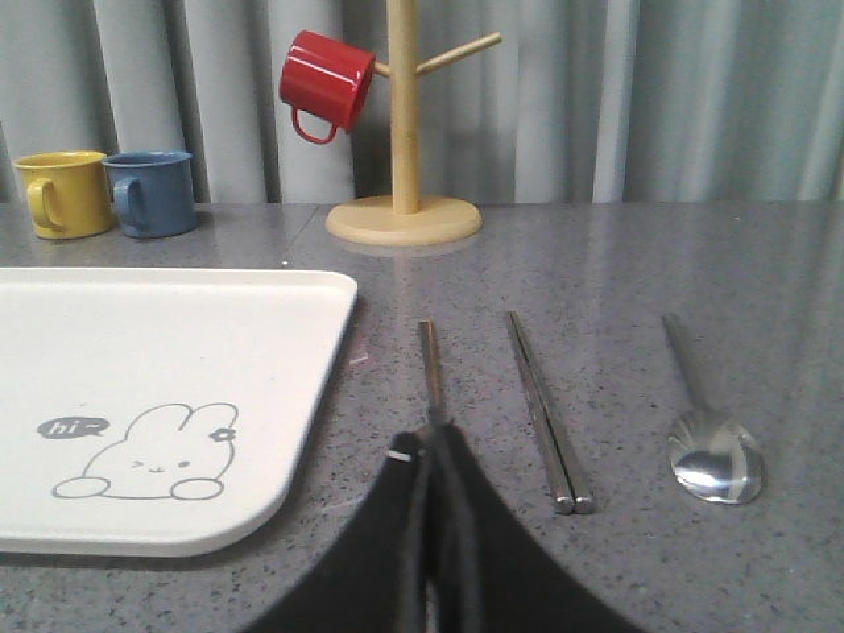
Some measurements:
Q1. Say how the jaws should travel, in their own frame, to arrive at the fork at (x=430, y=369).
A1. 0.1 in to the right, 3.4 in down and 8.5 in forward

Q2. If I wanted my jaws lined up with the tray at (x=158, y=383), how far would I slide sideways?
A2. 5.5 in to the left

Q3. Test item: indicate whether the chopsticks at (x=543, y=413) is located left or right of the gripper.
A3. right

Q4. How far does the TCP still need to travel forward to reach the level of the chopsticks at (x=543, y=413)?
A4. approx. 6.7 in

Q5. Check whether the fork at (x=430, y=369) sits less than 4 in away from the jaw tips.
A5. no

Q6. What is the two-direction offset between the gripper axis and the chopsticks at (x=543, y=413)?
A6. 2.2 in to the right and 3.4 in down

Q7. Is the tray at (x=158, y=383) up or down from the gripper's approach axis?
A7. down

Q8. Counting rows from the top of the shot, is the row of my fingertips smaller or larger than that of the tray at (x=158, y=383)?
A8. larger

